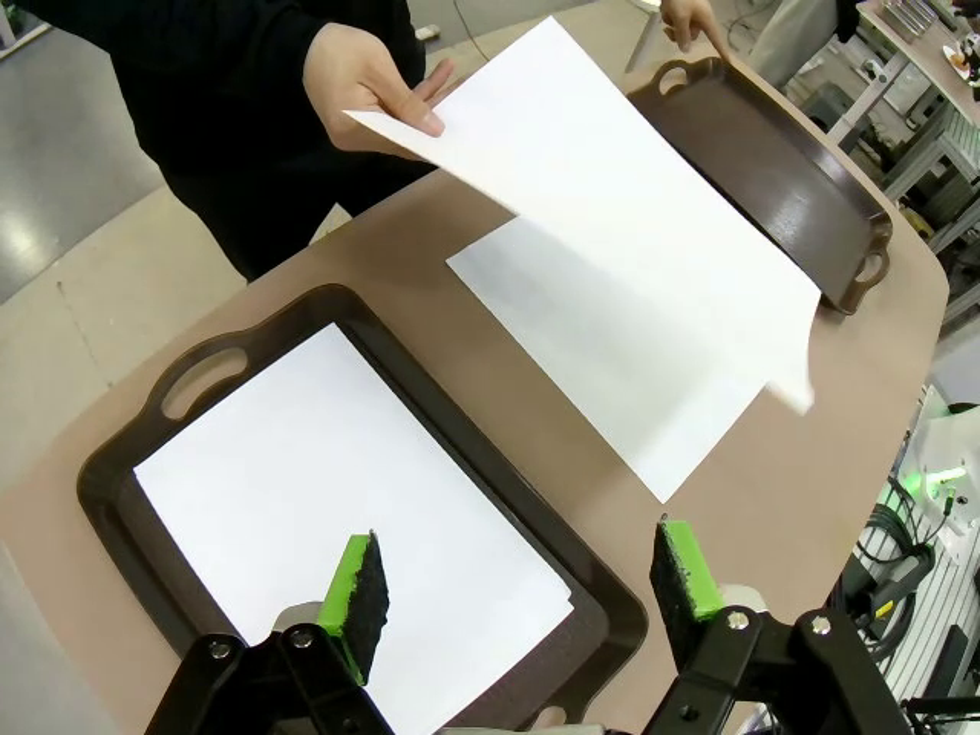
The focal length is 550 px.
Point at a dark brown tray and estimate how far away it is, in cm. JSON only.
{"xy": [723, 123], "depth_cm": 67.2}
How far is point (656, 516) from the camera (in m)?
0.459
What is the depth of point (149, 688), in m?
0.319
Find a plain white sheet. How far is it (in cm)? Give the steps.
Position in the image: (659, 394)
Endpoints: (513, 221), (713, 445)
Size in pixels = √((713 - 513)² + (445 - 221)²) = 300 px
Real size ≈ 29.4 cm
Distance = focal length · real size / size in pixels = 550 · 29.4 / 300 = 53.9 cm
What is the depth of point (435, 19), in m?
1.873
